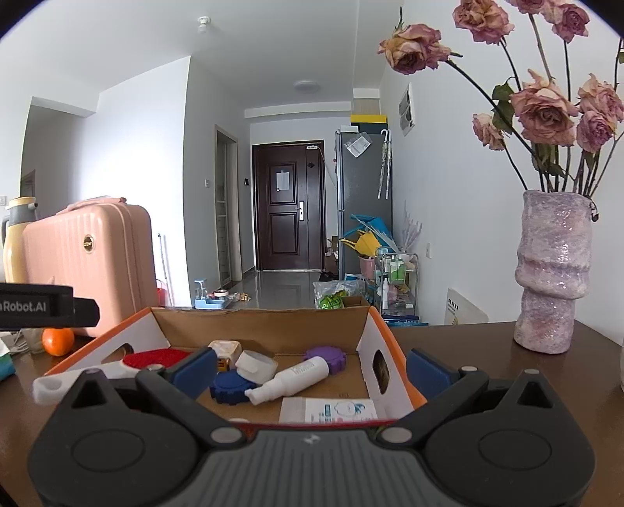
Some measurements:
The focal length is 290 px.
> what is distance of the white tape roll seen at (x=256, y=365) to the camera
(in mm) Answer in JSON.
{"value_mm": 302}
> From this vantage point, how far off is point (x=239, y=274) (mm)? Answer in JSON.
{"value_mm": 3999}
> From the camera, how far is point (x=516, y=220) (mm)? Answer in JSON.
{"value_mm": 729}
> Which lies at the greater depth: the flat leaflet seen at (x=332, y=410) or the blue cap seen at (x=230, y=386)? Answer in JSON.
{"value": "blue cap"}
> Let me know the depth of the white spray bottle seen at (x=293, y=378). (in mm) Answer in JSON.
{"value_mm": 298}
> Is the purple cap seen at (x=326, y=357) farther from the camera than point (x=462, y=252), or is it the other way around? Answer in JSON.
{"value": "point (x=462, y=252)"}
